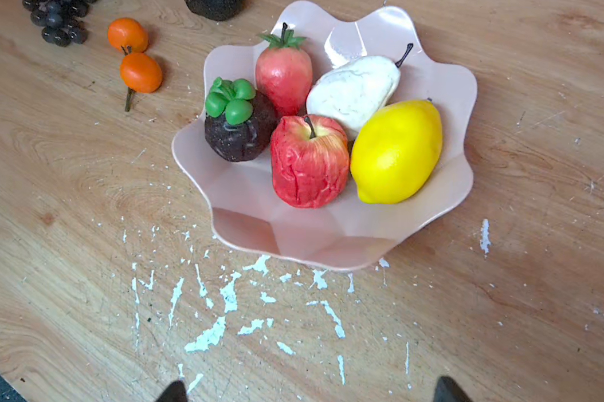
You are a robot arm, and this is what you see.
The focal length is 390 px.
the lemon at pixel (396, 152) - width - 7 cm
more remote of the strawberry at pixel (284, 75) and the lemon at pixel (396, 152) - the strawberry
the apple at pixel (308, 161) distance from the pink scalloped fruit bowl at pixel (309, 238) - 6 cm
the pale pear at pixel (355, 91) z-depth - 32 cm
depth reading for the mangosteen at pixel (240, 131) - 31 cm
the apple at pixel (308, 161) measured width - 6 cm
